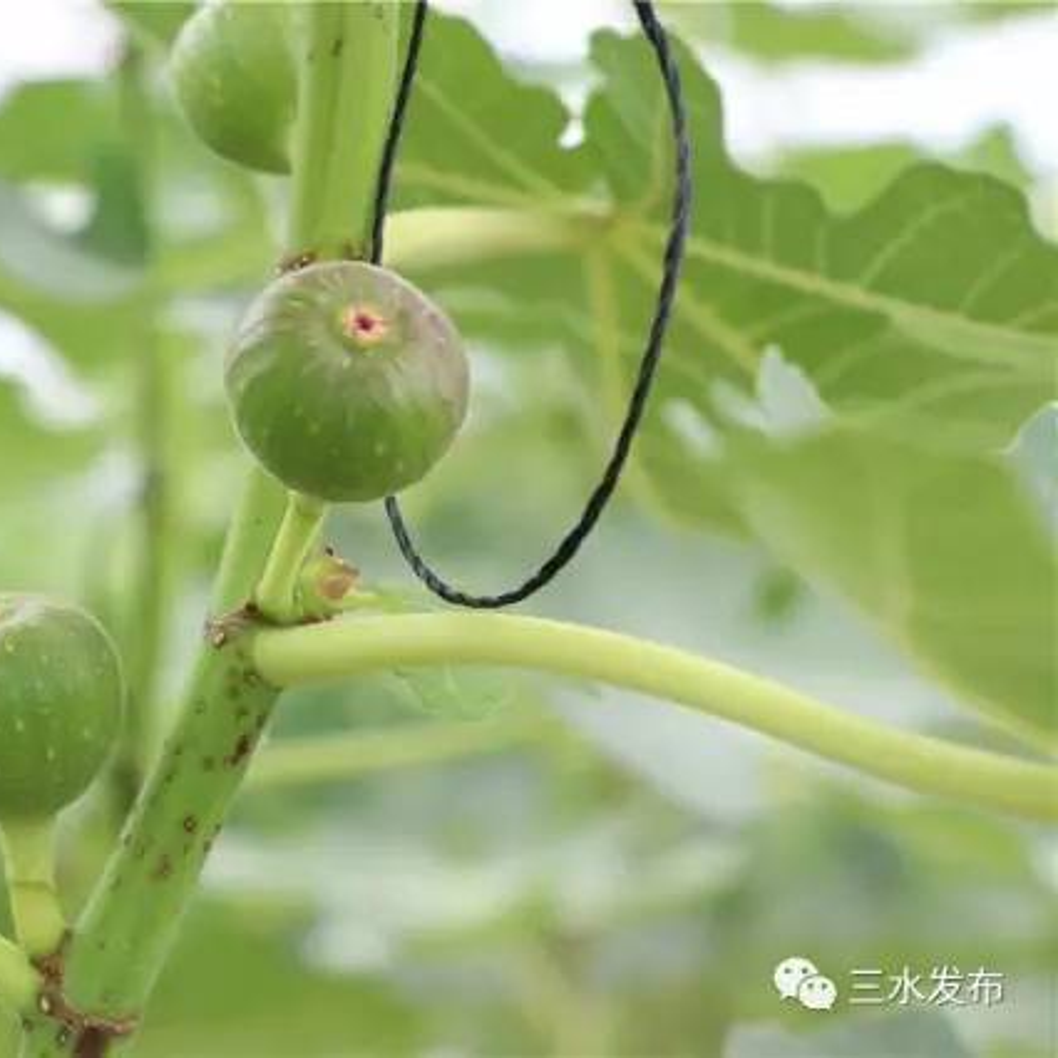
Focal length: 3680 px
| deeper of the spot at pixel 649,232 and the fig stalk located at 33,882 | the spot at pixel 649,232 |
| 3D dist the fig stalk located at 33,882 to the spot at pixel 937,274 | 20.3 centimetres |
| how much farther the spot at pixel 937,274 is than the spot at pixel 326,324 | 12.5 centimetres |
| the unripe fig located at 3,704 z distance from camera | 52.3 centimetres |
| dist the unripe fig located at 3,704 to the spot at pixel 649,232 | 17.9 centimetres |
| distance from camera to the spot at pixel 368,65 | 52.6 centimetres |
